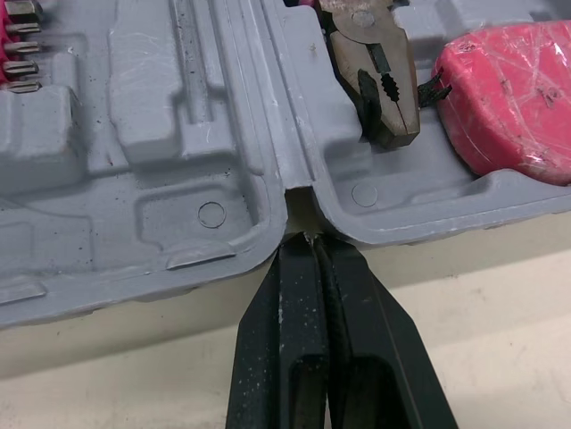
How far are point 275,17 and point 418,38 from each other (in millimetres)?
50

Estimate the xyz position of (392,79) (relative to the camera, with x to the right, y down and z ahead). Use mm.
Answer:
(33, -42, 107)

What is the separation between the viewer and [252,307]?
2.79 inches

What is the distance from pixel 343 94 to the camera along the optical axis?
0.103m

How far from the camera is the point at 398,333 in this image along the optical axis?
0.203ft

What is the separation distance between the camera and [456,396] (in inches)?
3.84

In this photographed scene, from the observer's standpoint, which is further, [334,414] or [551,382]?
[551,382]

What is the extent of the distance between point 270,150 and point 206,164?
0.021 meters

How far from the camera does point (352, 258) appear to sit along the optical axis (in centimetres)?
7.9

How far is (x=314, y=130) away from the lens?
97mm

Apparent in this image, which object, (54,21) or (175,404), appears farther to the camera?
(54,21)

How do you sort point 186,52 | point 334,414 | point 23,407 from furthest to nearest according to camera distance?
point 186,52, point 23,407, point 334,414

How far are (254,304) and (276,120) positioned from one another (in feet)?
0.167

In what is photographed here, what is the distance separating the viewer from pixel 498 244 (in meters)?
0.112

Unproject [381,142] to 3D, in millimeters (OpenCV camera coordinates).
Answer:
(30, -23, 109)

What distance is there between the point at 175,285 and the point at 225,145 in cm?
4.2

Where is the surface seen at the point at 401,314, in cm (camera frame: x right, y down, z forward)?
(2.2, 1.9, 6.6)

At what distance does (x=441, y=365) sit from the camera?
10.0 centimetres

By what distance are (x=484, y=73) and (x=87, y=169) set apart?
0.402 ft

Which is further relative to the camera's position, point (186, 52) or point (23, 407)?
point (186, 52)

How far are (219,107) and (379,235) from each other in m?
0.058

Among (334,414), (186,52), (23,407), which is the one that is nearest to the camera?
(334,414)

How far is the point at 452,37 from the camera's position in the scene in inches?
4.76
